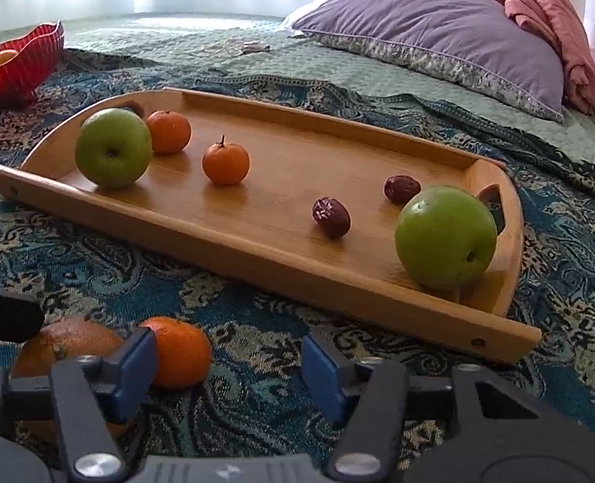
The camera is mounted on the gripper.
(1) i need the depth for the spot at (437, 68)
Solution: around 0.862 meters
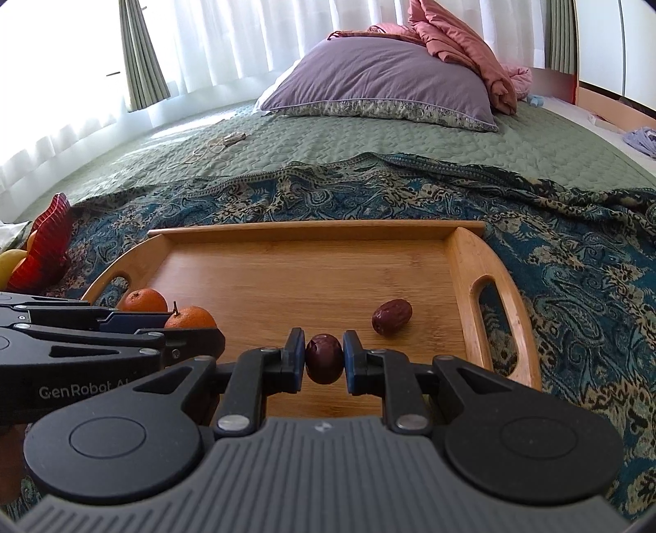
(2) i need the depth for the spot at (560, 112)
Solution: around 0.785 meters
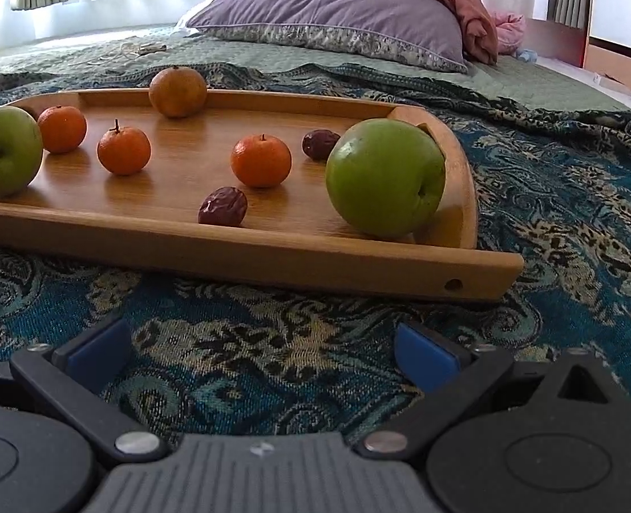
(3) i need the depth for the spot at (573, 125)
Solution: around 0.403 meters
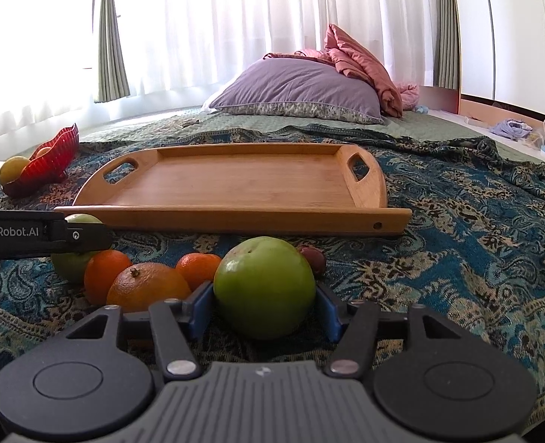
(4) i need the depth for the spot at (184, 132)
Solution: around 0.741 meters
